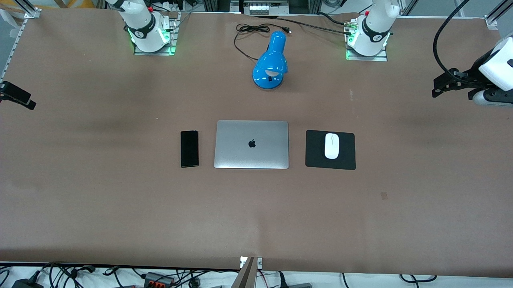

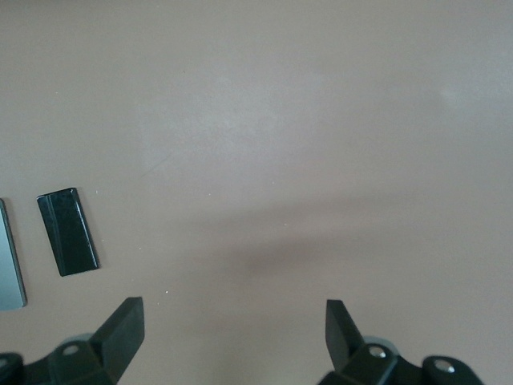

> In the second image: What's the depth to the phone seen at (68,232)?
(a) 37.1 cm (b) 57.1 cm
b
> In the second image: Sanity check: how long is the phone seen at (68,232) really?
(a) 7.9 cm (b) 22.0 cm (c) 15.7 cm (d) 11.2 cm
c
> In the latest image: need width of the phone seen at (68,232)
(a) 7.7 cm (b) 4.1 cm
a
